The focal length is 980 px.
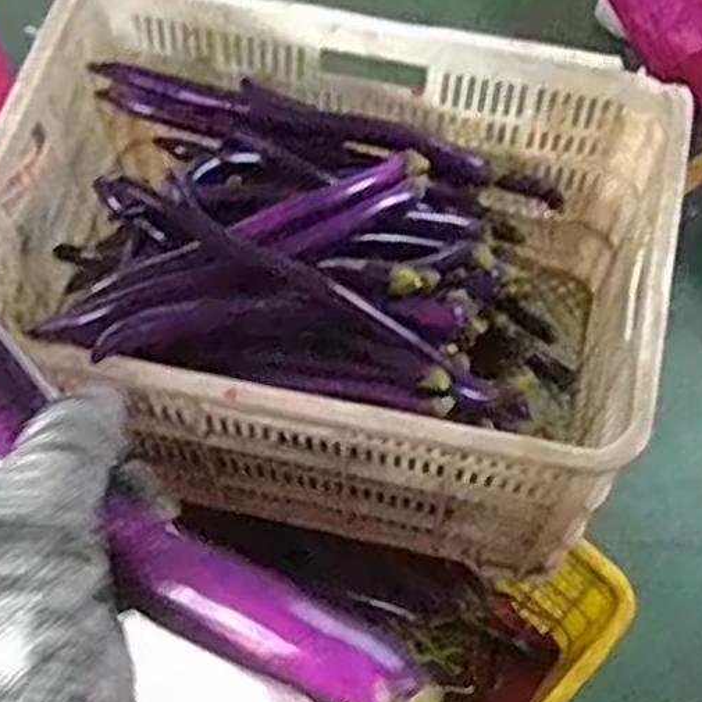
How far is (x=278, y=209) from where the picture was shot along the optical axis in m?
0.873

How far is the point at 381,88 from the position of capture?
98.8 centimetres

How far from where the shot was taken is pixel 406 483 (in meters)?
0.854

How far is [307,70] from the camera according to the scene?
99.7 centimetres

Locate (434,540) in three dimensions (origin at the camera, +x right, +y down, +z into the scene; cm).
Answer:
(8.2, 18.9, 94.6)

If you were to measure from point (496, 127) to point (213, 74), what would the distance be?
287 millimetres

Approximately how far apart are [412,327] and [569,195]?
285 mm

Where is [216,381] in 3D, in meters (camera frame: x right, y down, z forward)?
(-0.104, 0.027, 0.756)

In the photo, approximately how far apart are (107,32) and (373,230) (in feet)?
1.074

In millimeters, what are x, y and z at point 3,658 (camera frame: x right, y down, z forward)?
(-92, 82, 250)

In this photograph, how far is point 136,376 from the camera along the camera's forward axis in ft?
2.514

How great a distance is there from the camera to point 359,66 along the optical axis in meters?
0.980

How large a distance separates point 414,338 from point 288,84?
321 millimetres

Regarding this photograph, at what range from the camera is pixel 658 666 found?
4.266ft

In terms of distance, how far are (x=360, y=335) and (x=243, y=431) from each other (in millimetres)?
132

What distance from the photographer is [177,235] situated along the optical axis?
882 mm

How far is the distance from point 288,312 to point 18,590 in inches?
22.74

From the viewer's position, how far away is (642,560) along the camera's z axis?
135.0cm
